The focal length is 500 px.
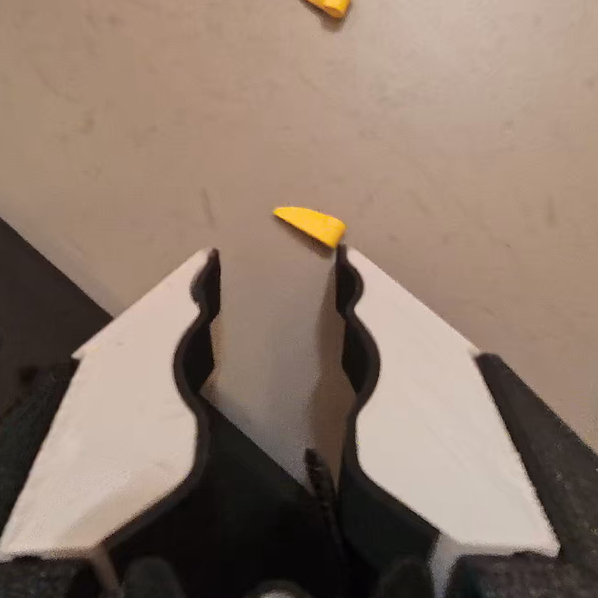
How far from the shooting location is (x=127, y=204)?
170 millimetres

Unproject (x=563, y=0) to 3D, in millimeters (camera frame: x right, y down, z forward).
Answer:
(79, -90, 153)

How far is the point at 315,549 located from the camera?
0.509 ft

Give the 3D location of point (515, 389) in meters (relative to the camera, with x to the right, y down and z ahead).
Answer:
(0.037, 0.016, 0.087)

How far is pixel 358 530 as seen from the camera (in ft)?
0.246

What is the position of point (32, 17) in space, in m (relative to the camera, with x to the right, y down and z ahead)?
(-0.093, -0.098, 0.170)

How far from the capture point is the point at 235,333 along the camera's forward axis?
16.7cm

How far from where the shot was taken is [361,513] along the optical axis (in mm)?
73

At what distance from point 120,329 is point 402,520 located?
64mm

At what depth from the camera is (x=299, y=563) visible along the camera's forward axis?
15.2cm

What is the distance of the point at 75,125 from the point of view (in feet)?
0.559

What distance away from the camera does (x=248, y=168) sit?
16.5 centimetres

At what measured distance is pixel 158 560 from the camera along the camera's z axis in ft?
0.194

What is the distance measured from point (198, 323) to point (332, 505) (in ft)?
0.308
